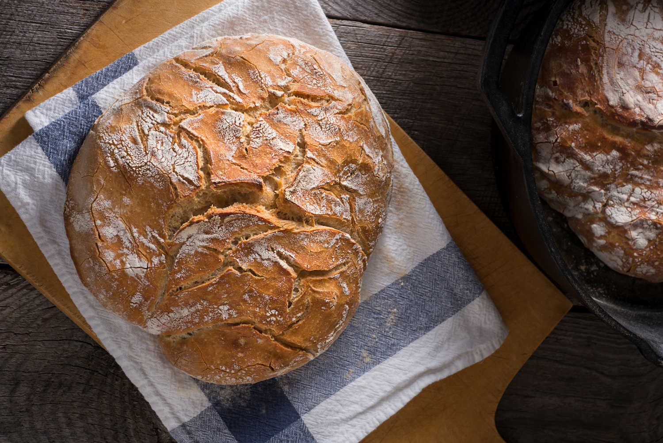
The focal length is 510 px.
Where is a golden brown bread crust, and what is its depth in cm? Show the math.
Location: (234, 204)
Opposite edges: (168, 359), (301, 42)
Size in the image = √((301 − 168)² + (359 − 42)²) = 344 px
Actual size ≈ 23.5 cm
Distance = focal length × actual size ÷ size in the image = 510 × 23.5 ÷ 344 = 34.8 cm
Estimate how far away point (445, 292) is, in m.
0.44
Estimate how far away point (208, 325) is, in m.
0.35
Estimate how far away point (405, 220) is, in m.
0.44
